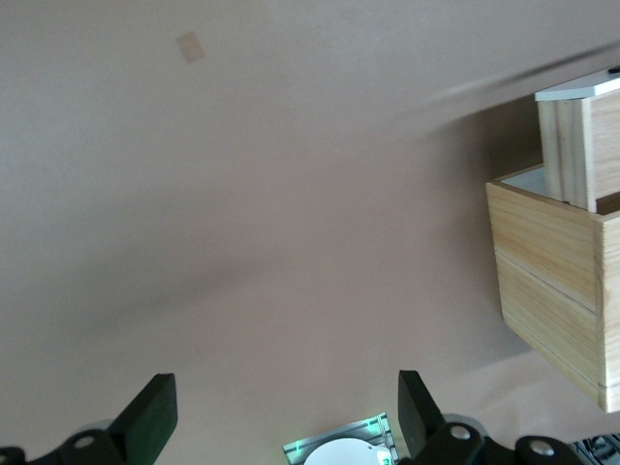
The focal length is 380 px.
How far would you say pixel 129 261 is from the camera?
1.703ft

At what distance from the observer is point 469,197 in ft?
1.813

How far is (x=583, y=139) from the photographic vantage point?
1.185 ft

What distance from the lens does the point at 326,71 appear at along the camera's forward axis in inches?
18.54

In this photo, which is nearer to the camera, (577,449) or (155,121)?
(155,121)

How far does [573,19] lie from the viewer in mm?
488

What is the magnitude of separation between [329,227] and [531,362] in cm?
46.6

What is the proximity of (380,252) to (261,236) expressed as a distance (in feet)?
0.586

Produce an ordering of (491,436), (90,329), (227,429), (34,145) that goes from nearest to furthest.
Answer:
(34,145), (90,329), (227,429), (491,436)

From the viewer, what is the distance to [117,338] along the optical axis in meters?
0.556

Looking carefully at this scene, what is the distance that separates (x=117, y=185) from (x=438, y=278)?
483mm

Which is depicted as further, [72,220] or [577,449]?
[577,449]

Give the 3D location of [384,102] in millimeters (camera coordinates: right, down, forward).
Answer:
(93, -177, 492)

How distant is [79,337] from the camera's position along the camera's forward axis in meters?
0.548

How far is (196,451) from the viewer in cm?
64.6

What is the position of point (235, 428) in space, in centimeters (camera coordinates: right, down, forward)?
(-13.2, 32.9, 64.0)

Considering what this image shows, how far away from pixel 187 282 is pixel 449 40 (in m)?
0.481
